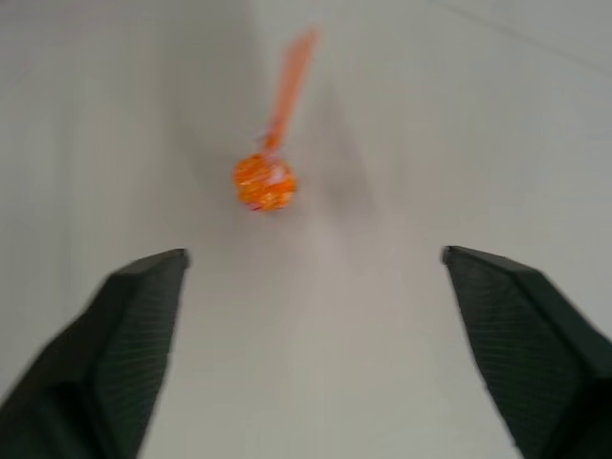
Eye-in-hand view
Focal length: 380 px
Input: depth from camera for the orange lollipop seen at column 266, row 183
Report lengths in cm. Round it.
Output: About 18 centimeters from the camera.
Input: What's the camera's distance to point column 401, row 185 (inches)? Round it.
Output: The camera is 7 inches from point column 401, row 185.
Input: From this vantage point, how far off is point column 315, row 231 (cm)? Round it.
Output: The depth is 17 centimeters.
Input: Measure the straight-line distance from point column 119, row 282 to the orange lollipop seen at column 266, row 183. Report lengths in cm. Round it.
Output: That's roughly 11 centimeters.
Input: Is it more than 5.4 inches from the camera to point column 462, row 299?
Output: no
